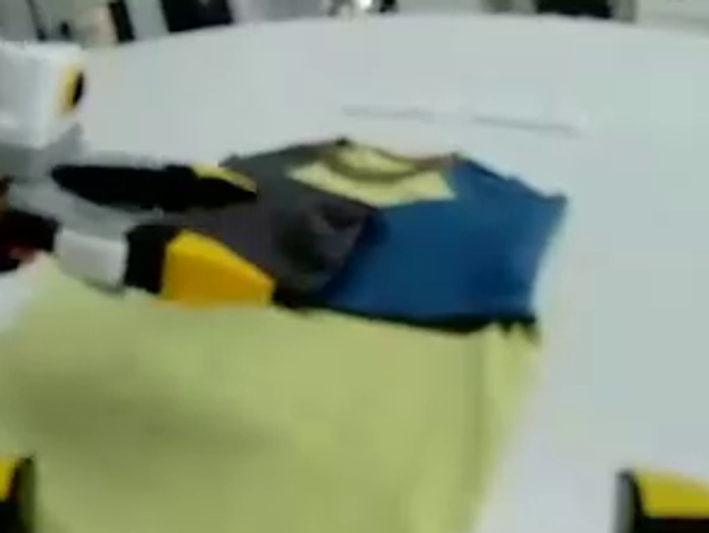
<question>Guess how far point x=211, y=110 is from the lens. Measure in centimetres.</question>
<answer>Around 68.0 centimetres.</answer>
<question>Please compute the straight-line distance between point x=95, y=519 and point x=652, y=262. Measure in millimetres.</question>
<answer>Approximately 360 millimetres.</answer>
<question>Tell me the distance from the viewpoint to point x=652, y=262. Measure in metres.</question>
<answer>I'd estimate 0.302 metres.</answer>
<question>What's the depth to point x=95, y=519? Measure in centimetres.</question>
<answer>Close to 20.2 centimetres.</answer>
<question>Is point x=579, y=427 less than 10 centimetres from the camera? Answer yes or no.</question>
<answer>no</answer>
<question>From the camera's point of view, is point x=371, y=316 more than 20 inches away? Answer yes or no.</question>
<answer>no</answer>
